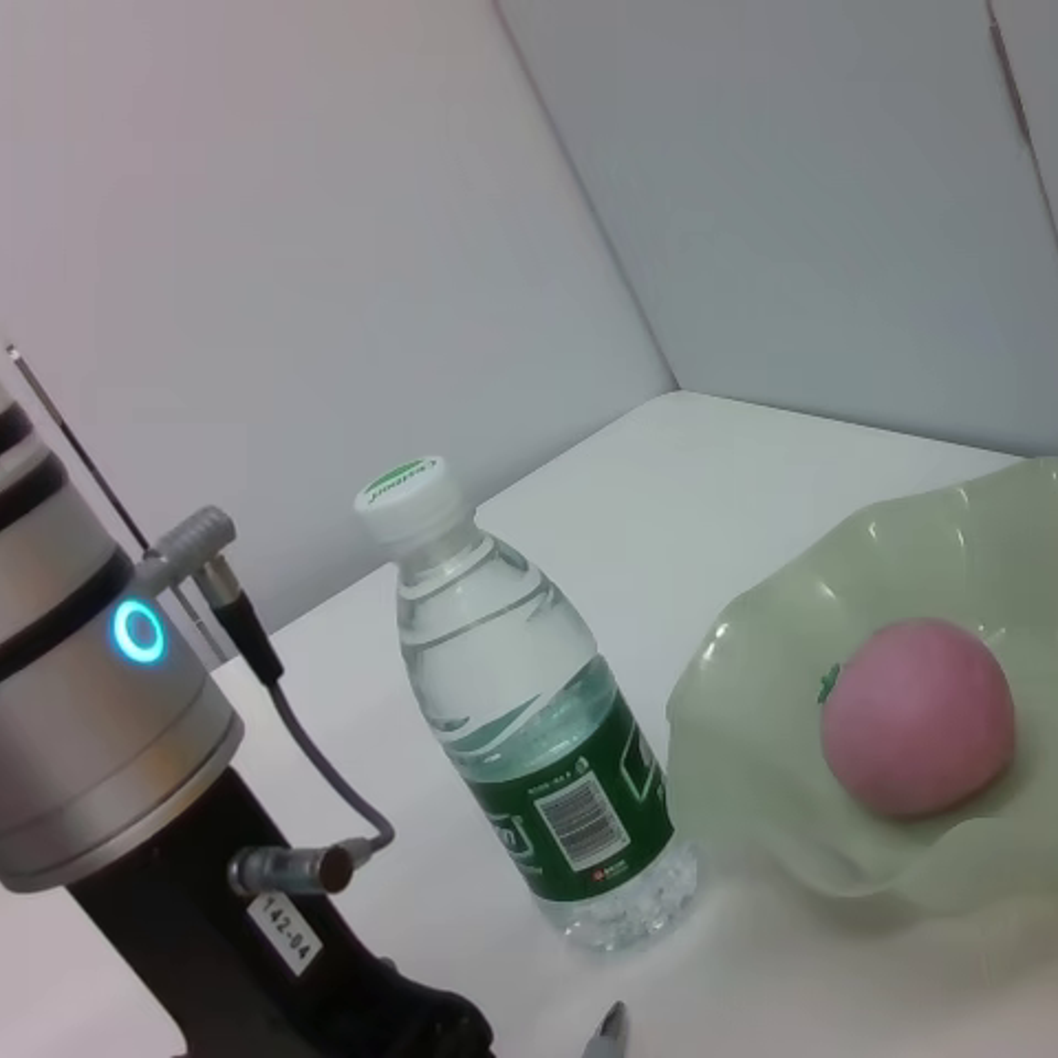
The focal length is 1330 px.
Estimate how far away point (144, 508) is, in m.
0.824
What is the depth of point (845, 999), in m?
0.402
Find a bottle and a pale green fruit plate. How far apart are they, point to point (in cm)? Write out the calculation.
Bottle: at (527, 715), depth ≈ 41.7 cm
Pale green fruit plate: at (1052, 556), depth ≈ 50.8 cm
Difference in the image plane ≈ 19.3 cm
Depth difference = 50.8 − 41.7 = 9.1 cm
Distance = √(difference in the image plane² + depth difference²) = √(19.3² + 9.1²) = 21.3 cm
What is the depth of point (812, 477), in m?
0.726
